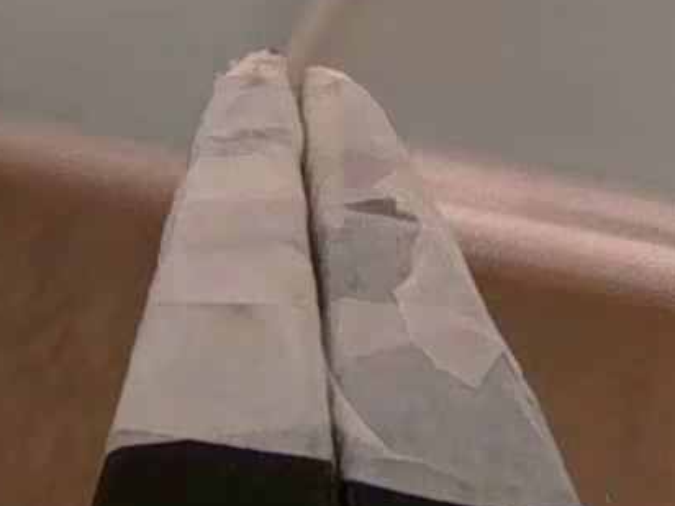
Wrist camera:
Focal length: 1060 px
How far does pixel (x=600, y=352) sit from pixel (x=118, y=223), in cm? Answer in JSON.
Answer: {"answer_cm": 39.2}
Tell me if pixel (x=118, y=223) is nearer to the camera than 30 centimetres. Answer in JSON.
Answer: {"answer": false}
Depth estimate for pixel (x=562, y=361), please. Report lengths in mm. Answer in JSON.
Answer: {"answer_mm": 867}
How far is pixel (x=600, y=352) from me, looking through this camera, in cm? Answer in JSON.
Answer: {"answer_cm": 87.8}
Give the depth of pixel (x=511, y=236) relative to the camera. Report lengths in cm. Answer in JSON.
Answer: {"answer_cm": 73.9}
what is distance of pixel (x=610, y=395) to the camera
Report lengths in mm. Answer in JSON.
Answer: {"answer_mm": 874}
